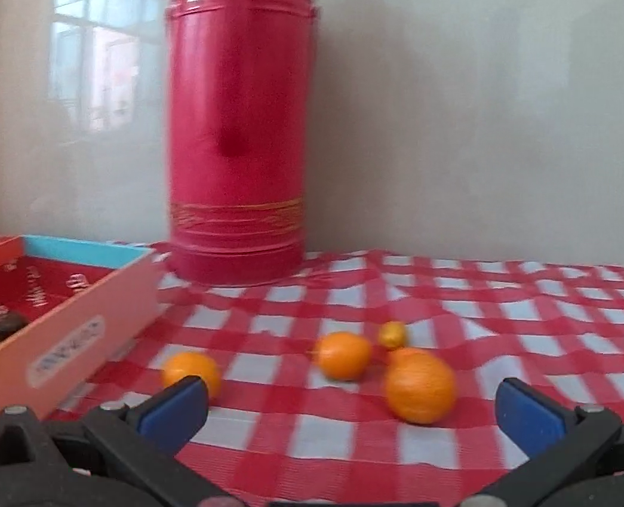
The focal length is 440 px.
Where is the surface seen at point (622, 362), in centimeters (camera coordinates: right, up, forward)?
(24.6, -8.5, 28.3)

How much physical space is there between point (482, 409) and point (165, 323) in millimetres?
253

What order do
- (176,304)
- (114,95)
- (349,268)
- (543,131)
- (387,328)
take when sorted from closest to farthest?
1. (387,328)
2. (176,304)
3. (349,268)
4. (543,131)
5. (114,95)

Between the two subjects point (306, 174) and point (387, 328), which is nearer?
point (387, 328)

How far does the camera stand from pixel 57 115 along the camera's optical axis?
0.570m

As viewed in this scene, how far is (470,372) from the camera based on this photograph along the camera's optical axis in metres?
0.286

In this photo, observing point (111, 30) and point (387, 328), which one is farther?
point (111, 30)

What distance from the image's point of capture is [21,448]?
72 millimetres

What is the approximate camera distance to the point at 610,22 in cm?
43.5

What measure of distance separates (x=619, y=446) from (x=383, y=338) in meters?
0.247

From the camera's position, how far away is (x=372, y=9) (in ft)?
1.591

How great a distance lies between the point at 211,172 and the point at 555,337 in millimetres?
340

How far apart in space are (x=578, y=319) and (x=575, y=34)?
374mm

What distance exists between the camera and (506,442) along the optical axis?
0.703 feet

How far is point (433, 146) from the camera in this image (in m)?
0.521

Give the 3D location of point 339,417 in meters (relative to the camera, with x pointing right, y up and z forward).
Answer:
(0.015, -0.094, 0.243)

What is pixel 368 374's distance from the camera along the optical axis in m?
0.286

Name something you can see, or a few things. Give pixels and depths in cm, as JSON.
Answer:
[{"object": "largest", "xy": [420, 387], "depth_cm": 22.4}, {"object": "upright tall crimson thermos flask", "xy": [236, 109], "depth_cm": 37.7}]
